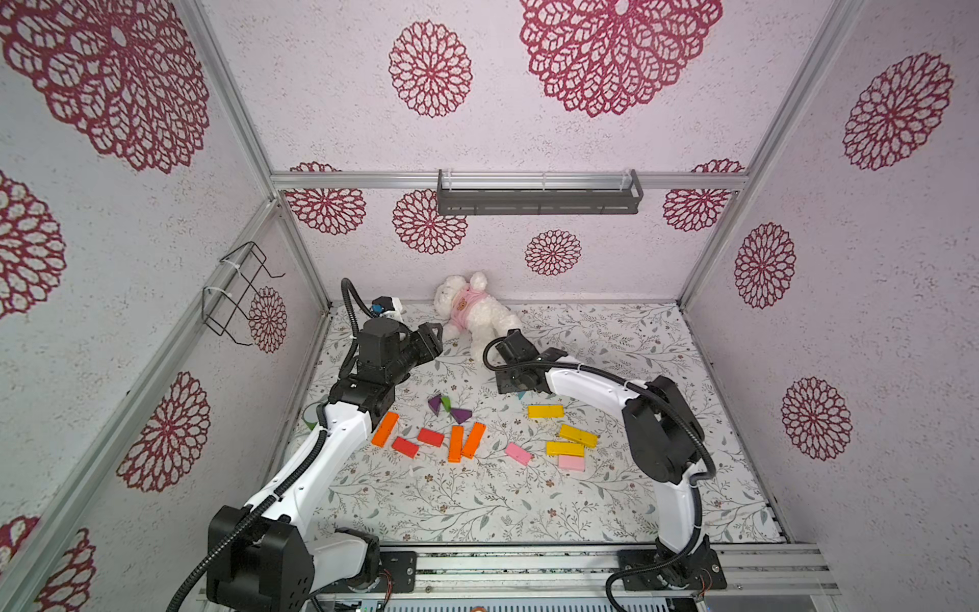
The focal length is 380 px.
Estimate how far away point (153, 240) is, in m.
0.634
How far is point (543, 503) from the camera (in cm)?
84.5
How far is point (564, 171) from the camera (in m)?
0.943
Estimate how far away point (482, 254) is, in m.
1.140
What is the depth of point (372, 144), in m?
0.895
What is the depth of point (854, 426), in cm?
71.2
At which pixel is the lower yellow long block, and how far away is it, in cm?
(552, 448), 91.7 cm
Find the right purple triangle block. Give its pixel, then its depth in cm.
(460, 415), 97.7 cm
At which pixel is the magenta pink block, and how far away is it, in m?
(514, 451), 0.913 m
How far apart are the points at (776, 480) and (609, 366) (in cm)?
46.3
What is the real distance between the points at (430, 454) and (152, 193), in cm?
72.6
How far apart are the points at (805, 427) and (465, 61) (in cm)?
105.0
